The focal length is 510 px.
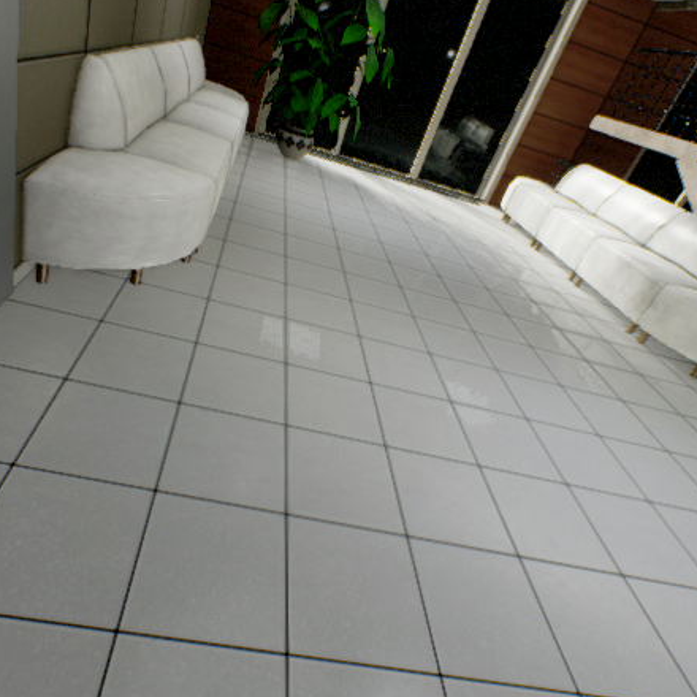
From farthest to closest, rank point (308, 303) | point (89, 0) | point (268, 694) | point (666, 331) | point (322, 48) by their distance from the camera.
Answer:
1. point (322, 48)
2. point (666, 331)
3. point (308, 303)
4. point (89, 0)
5. point (268, 694)

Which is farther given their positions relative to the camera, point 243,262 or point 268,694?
point 243,262

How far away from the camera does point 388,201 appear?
21.9 feet

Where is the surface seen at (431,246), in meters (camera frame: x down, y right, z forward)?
(-1.13, 0.88, 5.60)

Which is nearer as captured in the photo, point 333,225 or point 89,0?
point 89,0

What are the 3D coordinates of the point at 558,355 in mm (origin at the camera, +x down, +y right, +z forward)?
(40, 1625, 4202)

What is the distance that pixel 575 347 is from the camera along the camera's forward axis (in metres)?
4.47

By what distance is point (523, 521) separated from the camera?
2.43m

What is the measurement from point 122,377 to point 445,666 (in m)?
1.68

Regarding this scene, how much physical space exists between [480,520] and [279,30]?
6.49 meters

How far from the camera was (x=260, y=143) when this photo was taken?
721 centimetres

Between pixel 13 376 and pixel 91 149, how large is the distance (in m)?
1.51

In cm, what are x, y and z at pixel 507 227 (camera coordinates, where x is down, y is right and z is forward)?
(-181, 230, 767)

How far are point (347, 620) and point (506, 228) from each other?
679 centimetres

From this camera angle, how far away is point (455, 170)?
335 inches

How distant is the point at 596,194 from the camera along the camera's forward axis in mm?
6993

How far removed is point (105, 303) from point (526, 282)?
438 cm

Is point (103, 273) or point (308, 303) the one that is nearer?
point (103, 273)

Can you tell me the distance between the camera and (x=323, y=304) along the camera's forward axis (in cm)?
355

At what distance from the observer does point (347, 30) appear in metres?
5.99

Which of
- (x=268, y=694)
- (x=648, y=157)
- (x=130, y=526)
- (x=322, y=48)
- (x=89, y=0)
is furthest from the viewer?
(x=648, y=157)

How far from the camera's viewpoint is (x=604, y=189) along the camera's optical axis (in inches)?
273

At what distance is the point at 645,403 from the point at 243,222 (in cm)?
345
